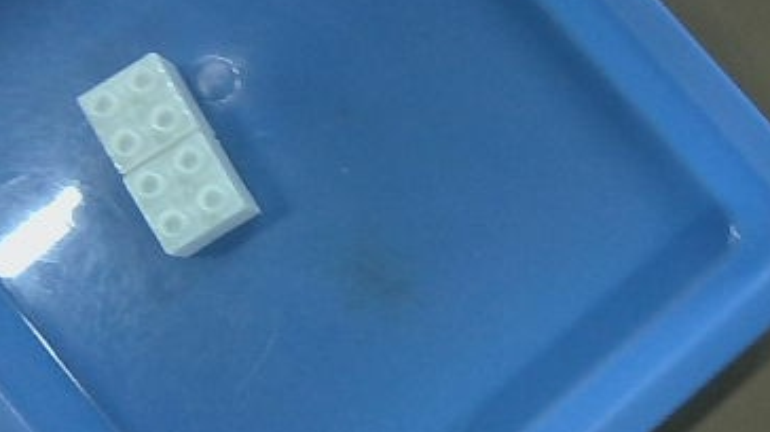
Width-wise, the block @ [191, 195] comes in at 3.9 centimeters.
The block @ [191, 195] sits 36.7 centimeters from the camera.
